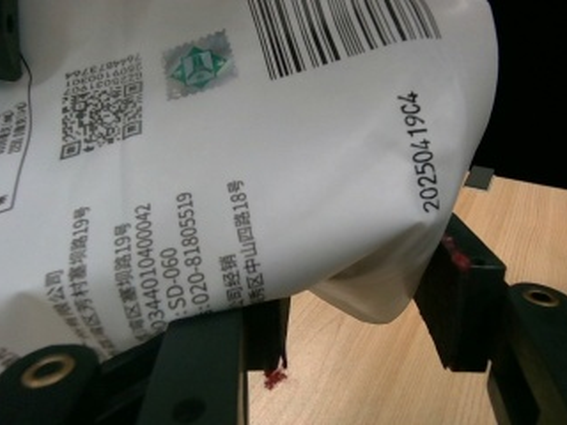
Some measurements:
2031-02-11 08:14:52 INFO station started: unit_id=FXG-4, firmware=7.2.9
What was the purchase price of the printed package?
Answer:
The photo cannot show that.
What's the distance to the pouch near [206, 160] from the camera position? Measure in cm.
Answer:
roughly 5.9 centimeters
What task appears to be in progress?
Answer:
A gripper appears to be handling or picking up a package above a table.
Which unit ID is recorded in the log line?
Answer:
FXG-4
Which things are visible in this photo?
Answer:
A white printed plastic package, dark gripper parts with bits of red material, and a light wood-grain surface are visible.
